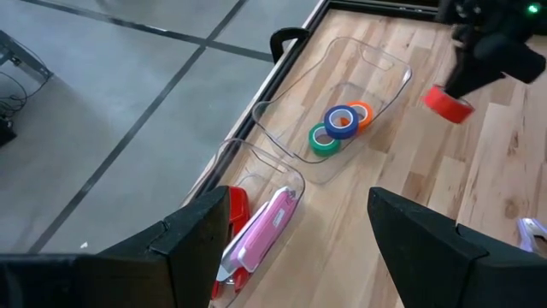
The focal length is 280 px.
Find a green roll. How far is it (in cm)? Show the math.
Position in the image: (326, 149)
Opposite edges: (310, 130), (333, 153)
Size in the image = √((333 − 310)² + (153 − 130)²) = 33 px
Real size ≈ 6.1 cm
Depth = focal length × real size / size in the image = 280 × 6.1 / 33 = 51.8 cm
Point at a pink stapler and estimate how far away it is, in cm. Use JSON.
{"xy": [248, 248], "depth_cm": 36.2}
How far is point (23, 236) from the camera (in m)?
1.68
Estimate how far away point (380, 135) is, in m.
0.53
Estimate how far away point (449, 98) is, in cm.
35.1
